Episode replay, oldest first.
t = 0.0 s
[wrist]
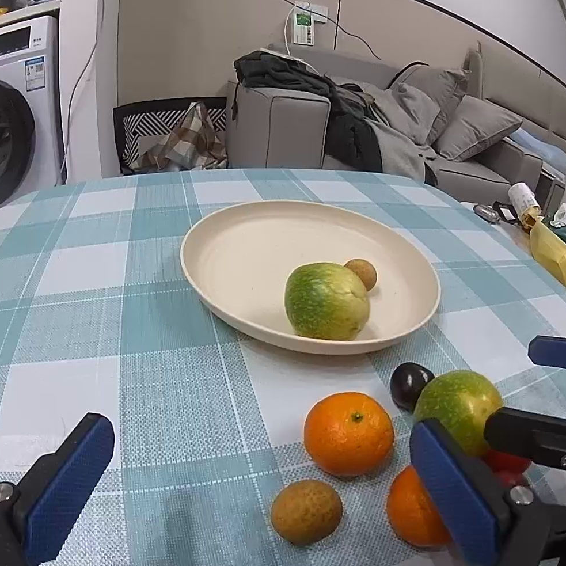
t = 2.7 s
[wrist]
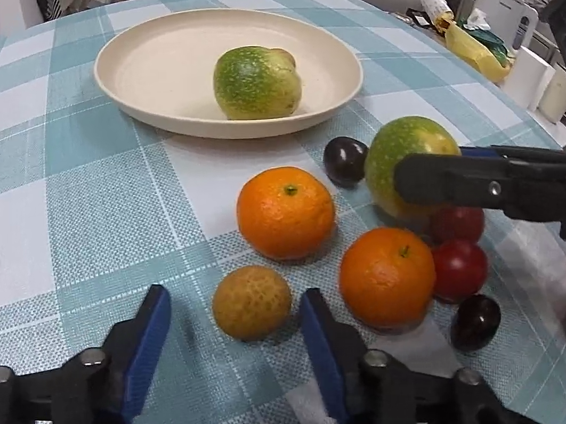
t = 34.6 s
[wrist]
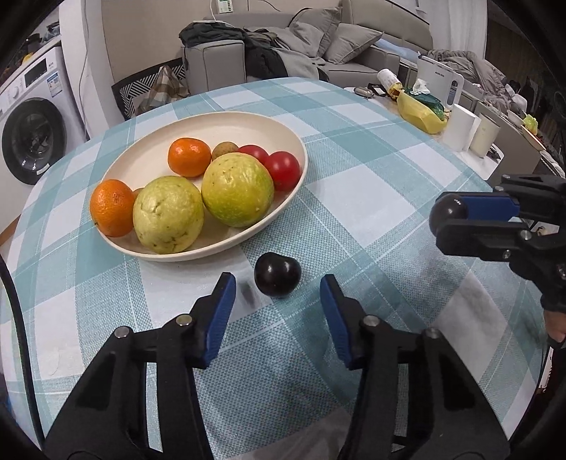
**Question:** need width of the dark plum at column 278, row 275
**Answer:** 3 cm

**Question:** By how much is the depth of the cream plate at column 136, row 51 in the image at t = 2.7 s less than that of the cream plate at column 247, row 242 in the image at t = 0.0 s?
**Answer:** 7 cm

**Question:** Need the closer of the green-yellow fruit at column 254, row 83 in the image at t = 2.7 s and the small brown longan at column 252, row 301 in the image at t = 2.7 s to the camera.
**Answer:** the small brown longan

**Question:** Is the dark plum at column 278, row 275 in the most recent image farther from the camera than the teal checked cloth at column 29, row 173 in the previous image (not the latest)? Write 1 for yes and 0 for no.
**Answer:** 0

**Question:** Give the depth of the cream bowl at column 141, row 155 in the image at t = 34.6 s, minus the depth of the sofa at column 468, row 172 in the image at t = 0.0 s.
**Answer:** -117 cm

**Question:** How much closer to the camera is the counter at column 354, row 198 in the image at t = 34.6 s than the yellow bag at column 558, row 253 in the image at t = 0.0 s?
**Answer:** 39 cm

